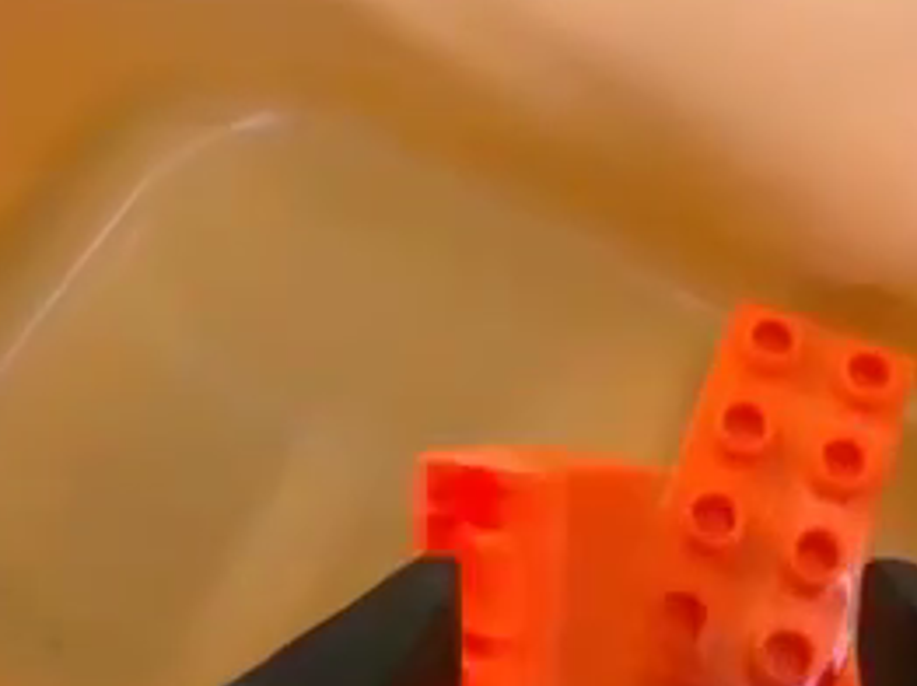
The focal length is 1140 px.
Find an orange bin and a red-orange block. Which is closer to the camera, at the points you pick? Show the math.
Orange bin: pixel (393, 89), depth ≈ 20.4 cm
Red-orange block: pixel (789, 449), depth ≈ 17.3 cm
Compare the depths: 17.3 < 20.4
Closer to the camera: red-orange block
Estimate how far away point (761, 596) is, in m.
0.162
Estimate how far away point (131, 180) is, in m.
0.207
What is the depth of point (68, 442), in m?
0.189
